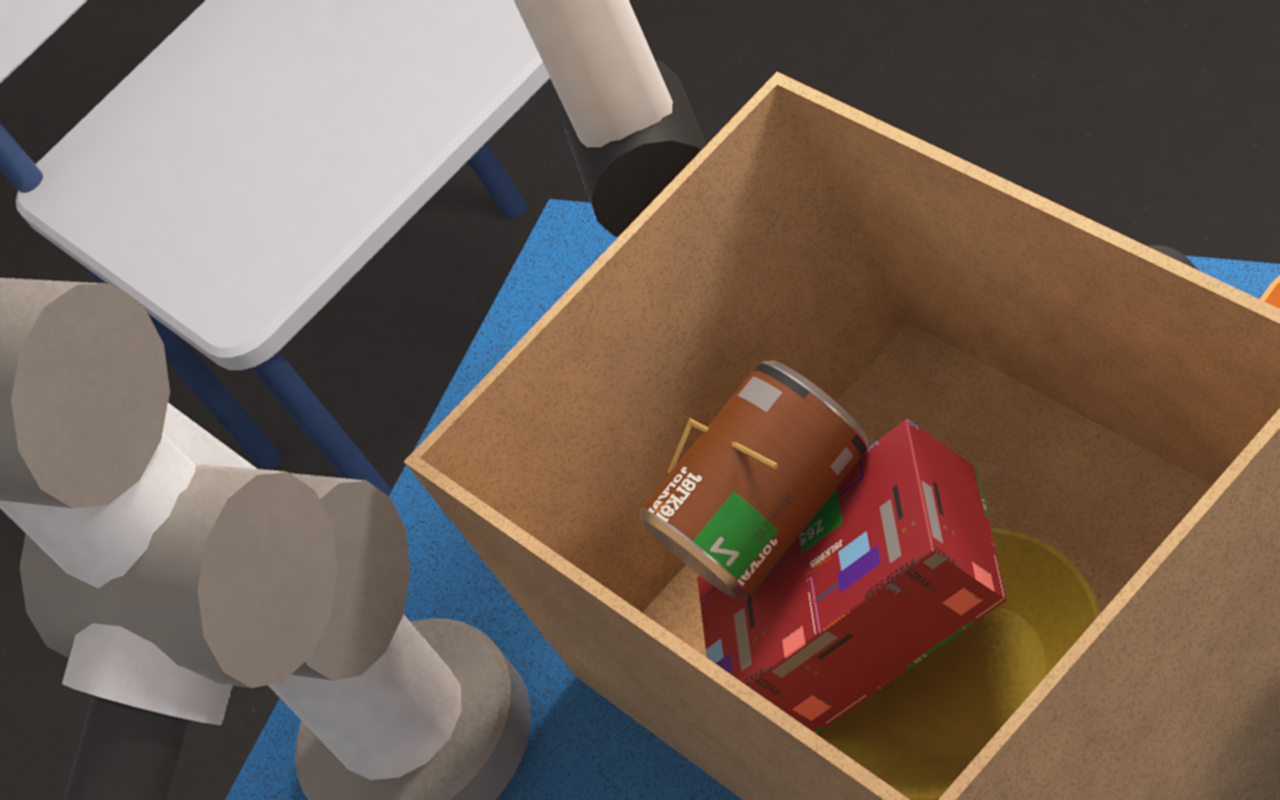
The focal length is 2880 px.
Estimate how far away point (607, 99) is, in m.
1.605
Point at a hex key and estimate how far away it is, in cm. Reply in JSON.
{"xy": [734, 445], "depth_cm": 150.1}
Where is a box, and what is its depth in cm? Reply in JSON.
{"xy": [864, 583], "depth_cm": 148.1}
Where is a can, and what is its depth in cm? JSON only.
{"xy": [742, 494], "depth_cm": 149.4}
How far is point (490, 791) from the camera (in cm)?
163.9
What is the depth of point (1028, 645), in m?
1.555
